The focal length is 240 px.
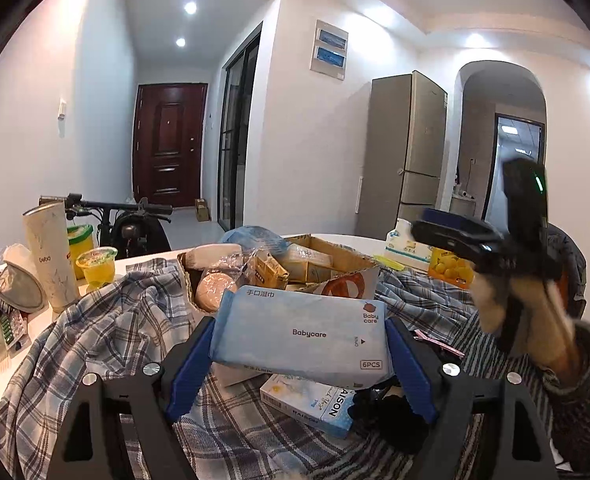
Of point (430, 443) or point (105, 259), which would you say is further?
point (105, 259)

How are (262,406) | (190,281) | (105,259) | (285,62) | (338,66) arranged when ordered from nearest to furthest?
(262,406) < (190,281) < (105,259) < (285,62) < (338,66)

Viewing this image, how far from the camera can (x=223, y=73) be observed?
103.57 inches

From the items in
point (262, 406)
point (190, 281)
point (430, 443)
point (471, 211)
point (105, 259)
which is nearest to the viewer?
point (430, 443)

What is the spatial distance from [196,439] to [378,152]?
2051 mm

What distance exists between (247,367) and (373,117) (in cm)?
213.2

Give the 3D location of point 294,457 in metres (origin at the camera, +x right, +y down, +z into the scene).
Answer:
(-0.002, 0.171, 0.134)

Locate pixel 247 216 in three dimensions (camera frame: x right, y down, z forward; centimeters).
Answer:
(-37.7, -18.8, 188.0)

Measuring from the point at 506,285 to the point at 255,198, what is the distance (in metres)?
1.649

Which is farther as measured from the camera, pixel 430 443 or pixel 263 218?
pixel 263 218

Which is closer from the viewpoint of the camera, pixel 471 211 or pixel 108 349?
pixel 108 349

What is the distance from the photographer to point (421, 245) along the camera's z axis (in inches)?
20.38

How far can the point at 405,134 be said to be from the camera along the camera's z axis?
5.085 ft

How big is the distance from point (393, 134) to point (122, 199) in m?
3.137

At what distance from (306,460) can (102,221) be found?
0.788m

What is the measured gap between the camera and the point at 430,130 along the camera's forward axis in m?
1.575

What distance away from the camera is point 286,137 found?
1.602 meters

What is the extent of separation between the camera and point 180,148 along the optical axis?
11.493ft

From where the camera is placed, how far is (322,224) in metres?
2.003

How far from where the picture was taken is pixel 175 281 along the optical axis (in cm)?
35.6

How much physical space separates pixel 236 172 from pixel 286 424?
2478 millimetres

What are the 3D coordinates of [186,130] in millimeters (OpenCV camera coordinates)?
(-1790, -1817, 3442)

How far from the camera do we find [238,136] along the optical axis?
2.292m
